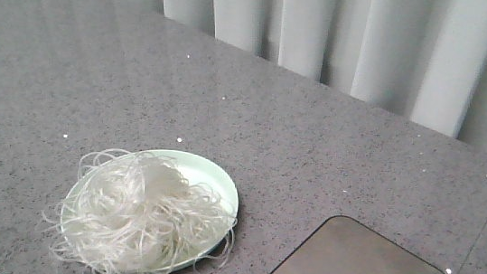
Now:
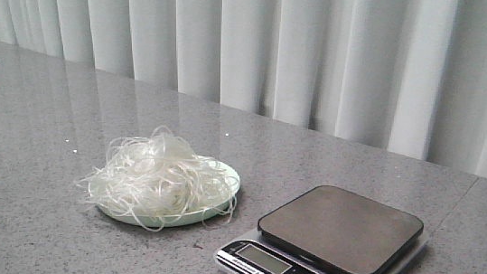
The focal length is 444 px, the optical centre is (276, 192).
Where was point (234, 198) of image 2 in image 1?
[231, 232]
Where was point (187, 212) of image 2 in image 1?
[177, 262]
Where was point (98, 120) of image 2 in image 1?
[73, 77]
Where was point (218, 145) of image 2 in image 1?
[213, 119]
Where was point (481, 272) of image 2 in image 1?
out of view
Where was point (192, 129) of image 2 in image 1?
[184, 90]
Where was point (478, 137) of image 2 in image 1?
out of view
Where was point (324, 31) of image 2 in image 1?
out of view
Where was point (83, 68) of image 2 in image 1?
out of view
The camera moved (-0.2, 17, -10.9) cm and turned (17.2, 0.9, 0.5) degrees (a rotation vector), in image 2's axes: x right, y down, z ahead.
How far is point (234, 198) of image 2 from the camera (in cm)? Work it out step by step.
Match in image 1: (231, 232)
Lens distortion: small
With the camera's turn undone = (231, 232) rotated by (-17.2, -0.9, -0.5) degrees = (221, 375)
Parallax in y = 375 - 198 = 177 px
Pixels from centre = 375 - 192 = 183 px
Depth = (focal length · move down - pixels from centre · move ahead) / parallax = (444 · 17 - 183 · (-10.9)) / 177 = (7548 - (-1994.7)) / 177 = 9542.7 / 177 = 53.9 cm
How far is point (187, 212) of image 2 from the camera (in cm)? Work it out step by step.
Match in image 1: (177, 262)
Lens distortion: small
With the camera's turn undone = (177, 262) rotated by (-17.2, -0.9, -0.5) degrees = (160, 412)
Parallax in y = 412 - 212 = 200 px
Pixels from centre = 412 - 192 = 220 px
Depth = (focal length · move down - pixels from centre · move ahead) / parallax = (444 · 17 - 220 · (-10.9)) / 200 = (7548 - (-2398)) / 200 = 9946 / 200 = 49.7 cm
